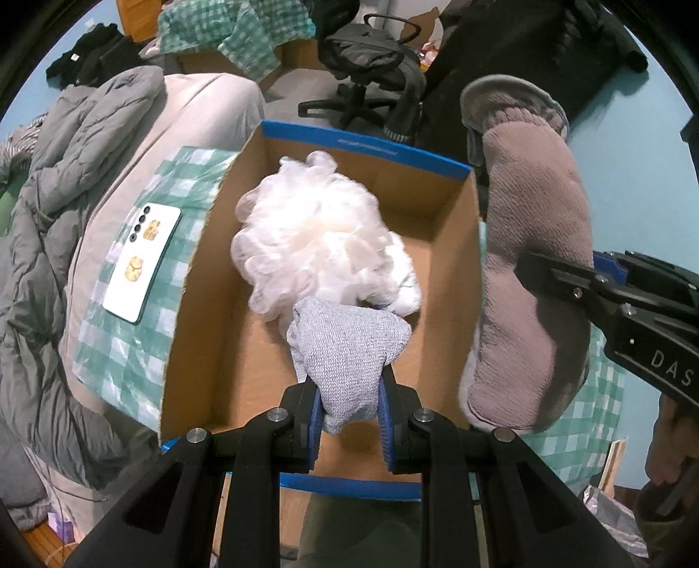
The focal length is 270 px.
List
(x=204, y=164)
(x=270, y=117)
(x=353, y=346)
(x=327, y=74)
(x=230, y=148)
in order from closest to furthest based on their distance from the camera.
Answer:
1. (x=353, y=346)
2. (x=204, y=164)
3. (x=230, y=148)
4. (x=270, y=117)
5. (x=327, y=74)

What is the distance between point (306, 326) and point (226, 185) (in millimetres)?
167

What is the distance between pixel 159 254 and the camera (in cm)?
27.6

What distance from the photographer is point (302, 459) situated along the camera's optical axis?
6.5 centimetres

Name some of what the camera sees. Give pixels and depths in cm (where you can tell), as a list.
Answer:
- white mesh bath pouf (306, 236)
- light grey knit sock (345, 345): 9.9 cm
- grey puffer jacket (57, 219)
- office chair (367, 66): 75.1 cm
- open cardboard box (210, 280): 20.8 cm
- white phone (142, 262): 26.9 cm

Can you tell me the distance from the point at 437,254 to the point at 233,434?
11.31 inches

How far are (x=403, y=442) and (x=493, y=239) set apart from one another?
0.353 ft

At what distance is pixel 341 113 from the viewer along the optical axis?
4.220 feet

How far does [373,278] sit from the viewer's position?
0.202 m

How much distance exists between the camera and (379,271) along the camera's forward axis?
0.205 meters

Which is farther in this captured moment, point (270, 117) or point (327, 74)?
point (327, 74)

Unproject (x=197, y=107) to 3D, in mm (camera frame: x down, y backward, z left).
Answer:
(-648, -653, 524)

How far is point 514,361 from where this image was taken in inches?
4.42

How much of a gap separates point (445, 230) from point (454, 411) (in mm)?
197

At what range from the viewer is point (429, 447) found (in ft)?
0.210

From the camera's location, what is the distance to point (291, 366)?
27.1 cm

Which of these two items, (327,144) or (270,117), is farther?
(270,117)

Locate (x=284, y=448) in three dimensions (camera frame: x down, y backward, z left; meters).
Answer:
(0.045, -0.067, 0.018)
